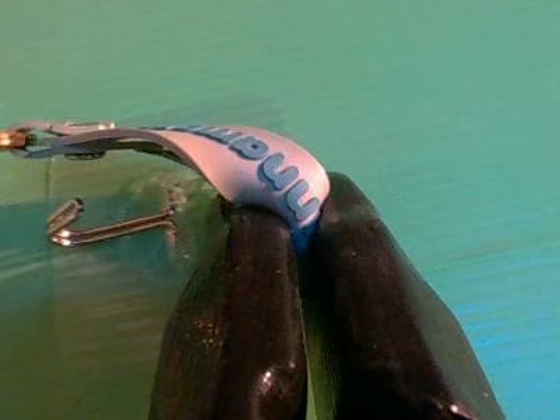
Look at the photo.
Judging by eye, point (485,274) is 4.5 inches from the camera.
The distance from the camera to the pale blue strap seen at (263,171) is 3.4 inches.
The depth of point (475,127) exceeds that of point (263,220) by 1.8 inches.
Between point (150,143) and point (116,66), the lens is nearest to point (150,143).
